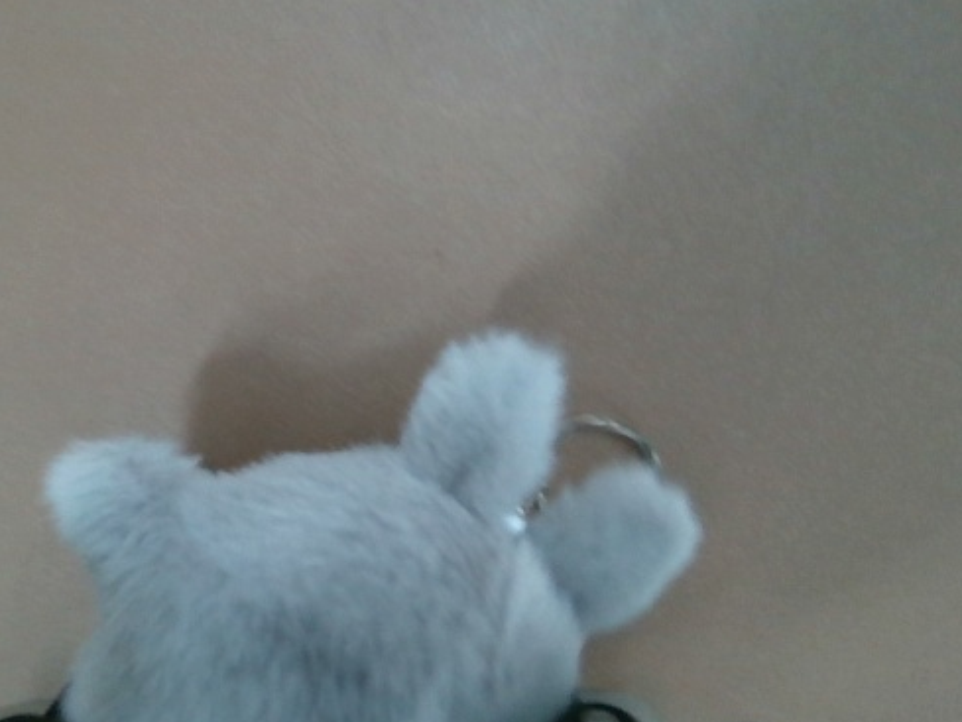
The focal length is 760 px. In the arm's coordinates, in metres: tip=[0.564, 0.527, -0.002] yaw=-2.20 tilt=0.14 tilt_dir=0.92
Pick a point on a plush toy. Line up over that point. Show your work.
Plush toy: pixel (339, 616)
Where the gripper would land: (330, 638)
Error right in the picture: about 0.011 m
Error up in the picture: about 0.025 m
Picture right, in the arm's axes = (cos(yaw), sin(yaw)) = (cos(-2.20), sin(-2.20)) = (-0.589, -0.808)
Picture up, in the arm's axes = (-sin(yaw), cos(yaw)) = (0.808, -0.589)
Move = error right * picture right + error up * picture up = 0.011 * (-0.589, -0.808) + 0.025 * (0.808, -0.589) = (0.014, -0.024) m
New position = tip + move = (0.564, 0.527) + (0.014, -0.024) = (0.578, 0.503) m
Distance to move = sqrt(0.014^2 + (-0.024)^2) = 0.028 m
Lined up before moving (within 0.02 m)? 0.028 >= 0.02, so no
